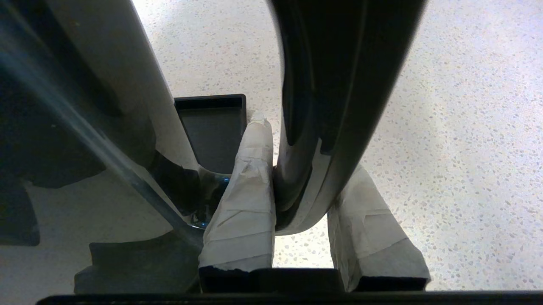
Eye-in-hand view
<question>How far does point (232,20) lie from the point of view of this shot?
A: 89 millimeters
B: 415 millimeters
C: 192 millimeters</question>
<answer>B</answer>
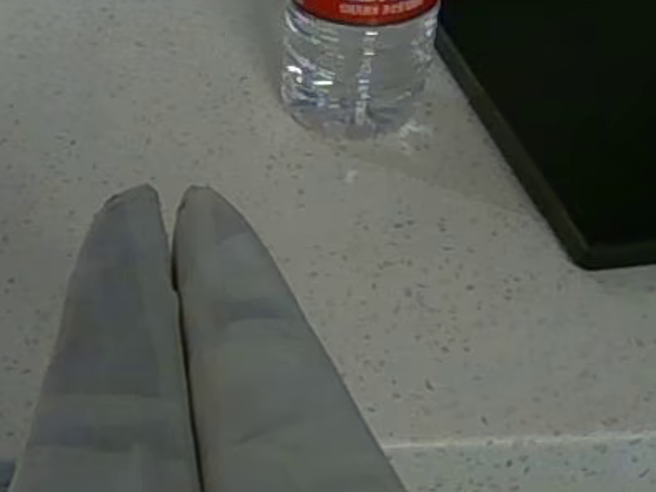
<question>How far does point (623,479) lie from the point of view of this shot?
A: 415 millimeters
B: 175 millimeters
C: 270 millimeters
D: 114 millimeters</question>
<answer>A</answer>
